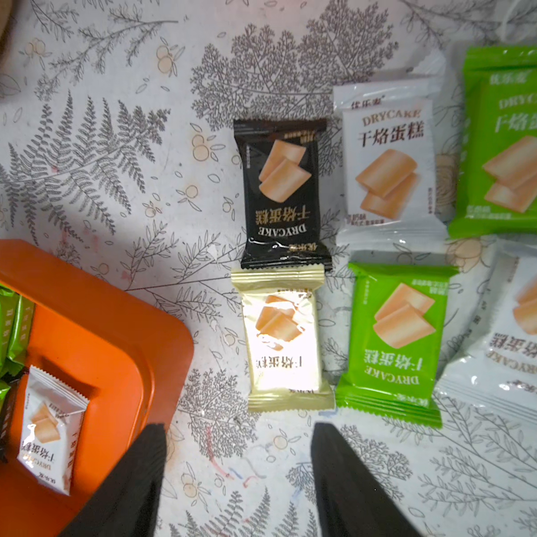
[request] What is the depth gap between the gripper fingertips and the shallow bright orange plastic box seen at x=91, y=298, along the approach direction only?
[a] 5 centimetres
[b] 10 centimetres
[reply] b
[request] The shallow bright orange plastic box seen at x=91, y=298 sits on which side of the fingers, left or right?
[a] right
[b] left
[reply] b
